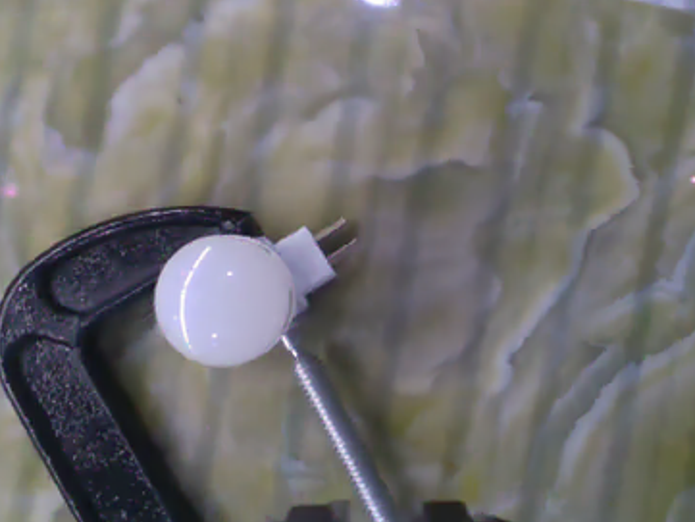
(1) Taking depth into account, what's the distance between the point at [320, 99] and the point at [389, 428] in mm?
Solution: 165 mm
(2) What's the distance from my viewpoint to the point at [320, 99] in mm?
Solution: 425 mm
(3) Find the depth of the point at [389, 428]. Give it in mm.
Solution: 426 mm
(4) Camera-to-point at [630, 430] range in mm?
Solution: 424 mm
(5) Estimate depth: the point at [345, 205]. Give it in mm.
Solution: 426 mm
